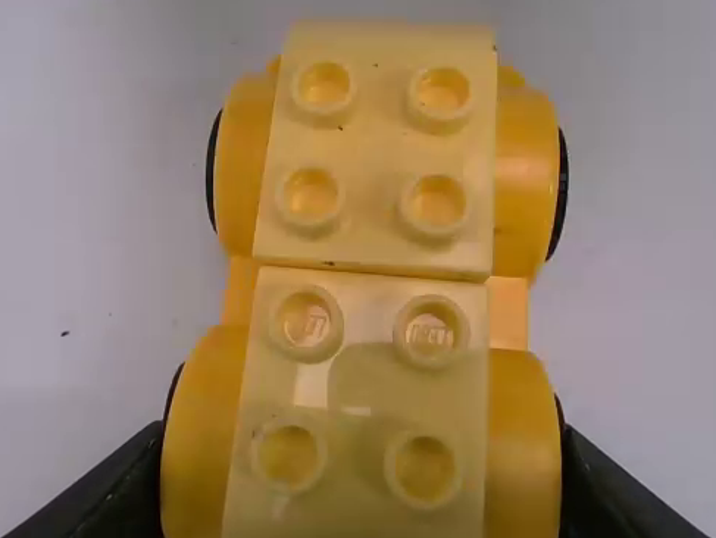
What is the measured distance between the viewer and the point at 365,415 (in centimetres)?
7.0

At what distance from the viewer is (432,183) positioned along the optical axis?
7.5 cm

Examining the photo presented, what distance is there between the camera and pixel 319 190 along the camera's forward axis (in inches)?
3.01

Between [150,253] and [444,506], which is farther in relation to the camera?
[150,253]

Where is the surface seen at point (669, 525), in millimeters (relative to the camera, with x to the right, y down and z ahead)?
(34, 28, 64)

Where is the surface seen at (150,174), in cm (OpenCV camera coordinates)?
(-4.6, -2.1, 12.5)

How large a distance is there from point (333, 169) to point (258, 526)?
45 millimetres

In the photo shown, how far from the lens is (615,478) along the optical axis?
0.074 meters

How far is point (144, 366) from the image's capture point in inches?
4.49

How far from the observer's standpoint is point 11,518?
108 millimetres

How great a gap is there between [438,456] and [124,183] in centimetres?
9.2

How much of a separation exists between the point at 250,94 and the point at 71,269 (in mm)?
61

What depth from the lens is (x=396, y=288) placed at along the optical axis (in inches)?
2.92

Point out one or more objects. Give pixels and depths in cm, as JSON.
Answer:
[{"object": "car", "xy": [374, 228], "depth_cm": 7.4}]

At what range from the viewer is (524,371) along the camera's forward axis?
0.080 m

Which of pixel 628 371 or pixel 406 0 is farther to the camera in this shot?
pixel 406 0

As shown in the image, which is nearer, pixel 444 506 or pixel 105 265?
pixel 444 506

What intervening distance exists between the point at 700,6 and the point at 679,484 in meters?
0.106
